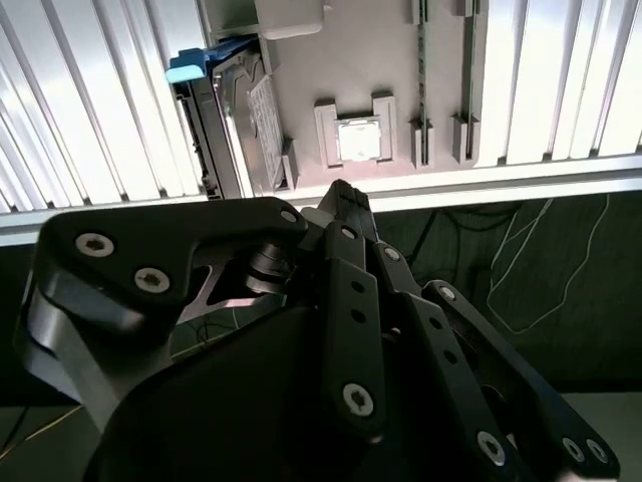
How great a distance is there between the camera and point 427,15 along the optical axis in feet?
0.91

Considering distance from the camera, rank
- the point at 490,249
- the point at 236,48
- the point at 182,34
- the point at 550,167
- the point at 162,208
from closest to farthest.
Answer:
the point at 162,208, the point at 236,48, the point at 182,34, the point at 550,167, the point at 490,249

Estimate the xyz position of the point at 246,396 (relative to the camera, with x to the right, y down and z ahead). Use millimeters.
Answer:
(-12, 26, 66)

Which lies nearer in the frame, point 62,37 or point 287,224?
point 287,224

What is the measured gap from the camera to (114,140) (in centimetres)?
35.6

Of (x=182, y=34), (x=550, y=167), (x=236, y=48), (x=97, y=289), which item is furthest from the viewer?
(x=550, y=167)

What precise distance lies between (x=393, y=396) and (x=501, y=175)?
335mm

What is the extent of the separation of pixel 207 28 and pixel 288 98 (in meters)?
0.08

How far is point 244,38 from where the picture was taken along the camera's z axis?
26.6 cm

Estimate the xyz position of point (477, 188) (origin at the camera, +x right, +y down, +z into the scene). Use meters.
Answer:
(0.149, -0.048, 0.372)

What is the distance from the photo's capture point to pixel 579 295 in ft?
4.79

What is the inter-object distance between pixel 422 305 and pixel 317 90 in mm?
261

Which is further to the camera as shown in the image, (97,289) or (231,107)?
(231,107)

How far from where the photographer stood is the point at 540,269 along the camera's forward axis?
140.0 cm

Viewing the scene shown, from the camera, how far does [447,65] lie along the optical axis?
1.014 feet

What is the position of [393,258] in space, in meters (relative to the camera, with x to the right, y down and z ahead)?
(0.023, 0.006, 0.124)

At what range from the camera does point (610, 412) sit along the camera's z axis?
5.360 ft

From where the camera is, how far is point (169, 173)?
371 millimetres

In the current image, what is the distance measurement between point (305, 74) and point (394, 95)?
2.92 inches

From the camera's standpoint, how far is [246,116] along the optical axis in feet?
0.71

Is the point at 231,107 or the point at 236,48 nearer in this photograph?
the point at 231,107

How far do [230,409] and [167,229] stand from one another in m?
0.04

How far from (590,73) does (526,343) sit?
1.51 m
